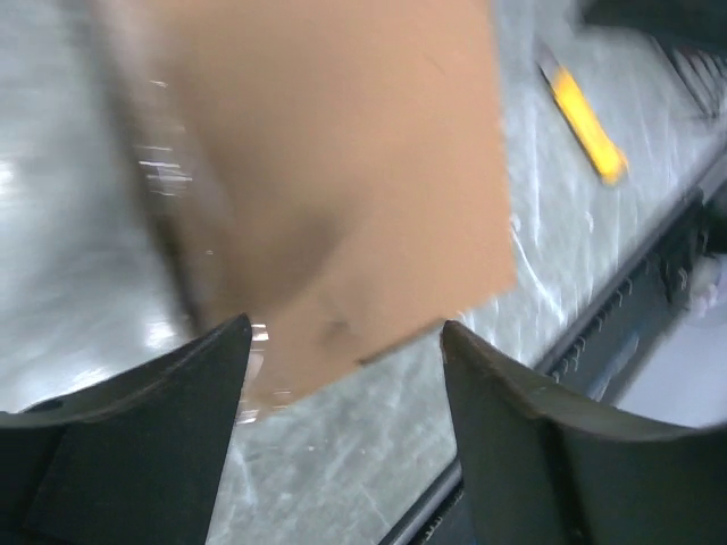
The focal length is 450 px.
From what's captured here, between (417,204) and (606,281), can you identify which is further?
(606,281)

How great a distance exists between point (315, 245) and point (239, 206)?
3.8 cm

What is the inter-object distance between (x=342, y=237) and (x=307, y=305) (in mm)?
35

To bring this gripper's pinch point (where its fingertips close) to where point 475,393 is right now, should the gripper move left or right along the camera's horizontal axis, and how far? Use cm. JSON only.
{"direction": "right", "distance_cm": 3.3}

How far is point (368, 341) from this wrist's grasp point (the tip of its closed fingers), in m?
0.076

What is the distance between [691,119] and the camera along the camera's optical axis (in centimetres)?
48.7

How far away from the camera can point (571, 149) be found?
1.257 ft

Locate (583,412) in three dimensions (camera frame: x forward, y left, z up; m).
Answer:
(0.074, -0.037, -0.023)

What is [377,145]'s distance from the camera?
0.675 feet

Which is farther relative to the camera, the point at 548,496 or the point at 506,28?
the point at 506,28

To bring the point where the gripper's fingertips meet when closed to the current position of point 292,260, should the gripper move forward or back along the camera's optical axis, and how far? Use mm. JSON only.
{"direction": "forward", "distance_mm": 43}

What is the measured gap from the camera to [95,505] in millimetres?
66

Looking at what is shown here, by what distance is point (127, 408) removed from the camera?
0.074 metres

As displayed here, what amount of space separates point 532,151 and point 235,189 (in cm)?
26.9

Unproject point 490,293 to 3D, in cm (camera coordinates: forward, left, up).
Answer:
(26.5, -7.6, -1.1)

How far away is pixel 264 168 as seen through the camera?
17.8 centimetres

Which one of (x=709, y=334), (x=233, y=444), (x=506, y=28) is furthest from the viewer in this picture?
(x=709, y=334)

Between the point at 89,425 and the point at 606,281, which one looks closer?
the point at 89,425

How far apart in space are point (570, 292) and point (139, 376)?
41.3 cm

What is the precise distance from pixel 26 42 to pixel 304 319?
0.161 meters

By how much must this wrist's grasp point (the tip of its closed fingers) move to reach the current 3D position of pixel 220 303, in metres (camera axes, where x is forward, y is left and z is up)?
(0.029, 0.051, 0.006)

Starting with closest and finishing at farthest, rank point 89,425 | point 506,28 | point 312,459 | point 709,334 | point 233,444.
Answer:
1. point 89,425
2. point 233,444
3. point 312,459
4. point 506,28
5. point 709,334

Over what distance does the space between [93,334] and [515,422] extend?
206 millimetres

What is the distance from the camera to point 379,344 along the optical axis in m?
0.227

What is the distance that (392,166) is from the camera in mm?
212

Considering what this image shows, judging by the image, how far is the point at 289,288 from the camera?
0.194 metres

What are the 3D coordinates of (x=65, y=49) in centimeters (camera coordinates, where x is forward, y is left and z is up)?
(18.7, 12.6, 9.6)
